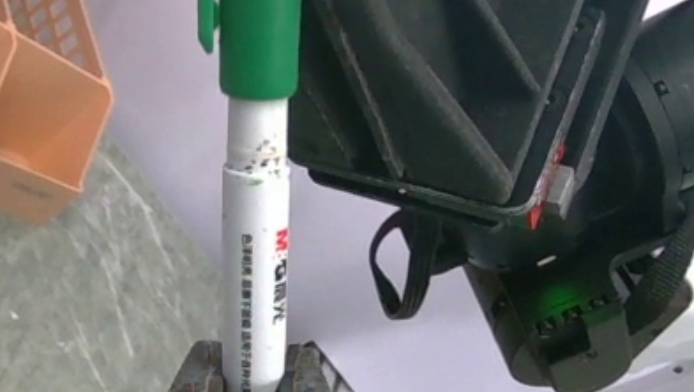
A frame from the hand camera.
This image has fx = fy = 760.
Question: Give me the range from the camera to point (452, 345). Measure in mm.
Answer: approximately 766 mm

Question: How far is point (316, 387) from me, looking through this camera (mm)?
Answer: approximately 115 mm

Question: Where along the depth axis is point (417, 140), counting from the camera (mm)?
Answer: approximately 144 mm

Question: What's the distance to point (387, 105) from the camera position (mm)?
Answer: approximately 134 mm

Question: how far between point (452, 345) and point (200, 364)
Measure in mm.
Answer: approximately 670 mm

Question: Is point (200, 364) further back in the scene than point (599, 232)? Answer yes or no.
Answer: no

